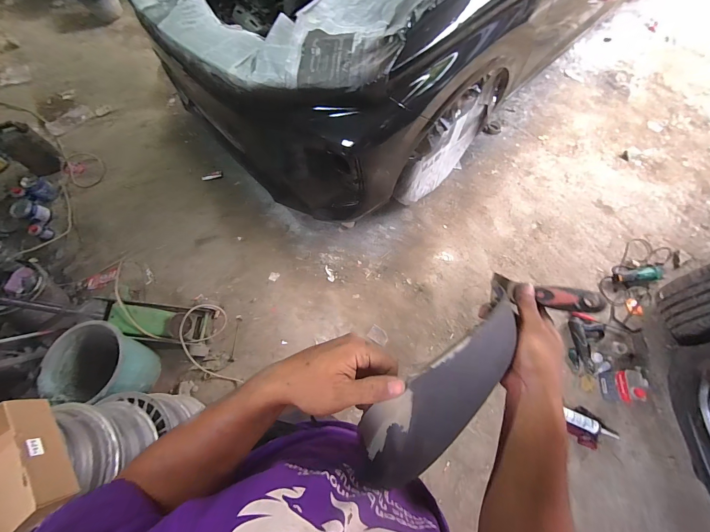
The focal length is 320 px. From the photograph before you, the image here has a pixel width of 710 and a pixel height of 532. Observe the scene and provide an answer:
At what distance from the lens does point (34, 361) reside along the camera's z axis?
1.546 m

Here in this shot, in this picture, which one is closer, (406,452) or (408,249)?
(406,452)

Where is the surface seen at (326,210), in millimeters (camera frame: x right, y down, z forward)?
(-158, -312, 1802)

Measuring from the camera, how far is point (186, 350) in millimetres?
1551

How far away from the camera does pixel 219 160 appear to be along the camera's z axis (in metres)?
1.918

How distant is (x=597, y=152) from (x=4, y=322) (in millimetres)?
3443

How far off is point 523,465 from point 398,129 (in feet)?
3.615

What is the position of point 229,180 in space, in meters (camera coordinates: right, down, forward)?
(-0.754, -0.513, 1.917)

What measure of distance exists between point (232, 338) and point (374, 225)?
95.1 cm

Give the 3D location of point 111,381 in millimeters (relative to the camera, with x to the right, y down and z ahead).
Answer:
(-967, 460, 1271)

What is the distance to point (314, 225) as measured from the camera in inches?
71.81

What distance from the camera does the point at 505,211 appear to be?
5.808ft

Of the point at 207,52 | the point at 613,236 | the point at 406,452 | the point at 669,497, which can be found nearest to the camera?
the point at 406,452

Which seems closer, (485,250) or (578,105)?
(485,250)

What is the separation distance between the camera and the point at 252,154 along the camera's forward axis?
1.546 m

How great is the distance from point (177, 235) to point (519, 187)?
1981 mm

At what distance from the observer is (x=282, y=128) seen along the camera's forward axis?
1540 mm

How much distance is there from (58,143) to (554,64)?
3.380m

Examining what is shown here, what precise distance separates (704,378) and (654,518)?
2.153ft

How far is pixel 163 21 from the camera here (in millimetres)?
1103

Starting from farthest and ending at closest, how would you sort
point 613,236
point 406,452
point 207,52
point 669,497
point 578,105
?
point 578,105 > point 613,236 > point 669,497 > point 207,52 > point 406,452

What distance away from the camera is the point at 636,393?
49.11 inches
